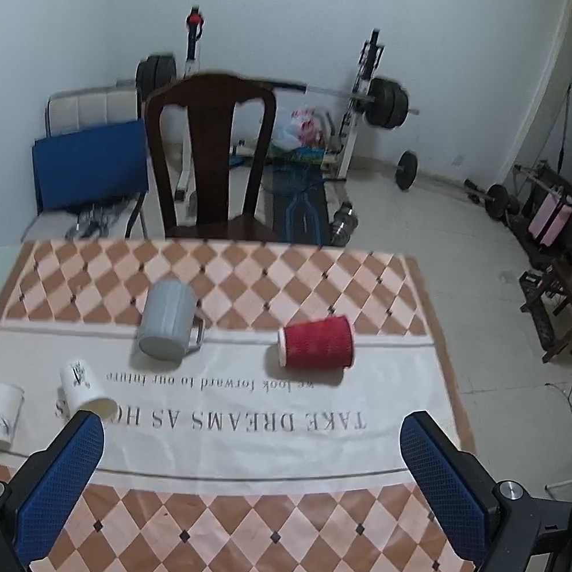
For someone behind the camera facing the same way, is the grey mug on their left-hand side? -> Yes.
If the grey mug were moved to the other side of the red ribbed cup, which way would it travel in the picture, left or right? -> Right.
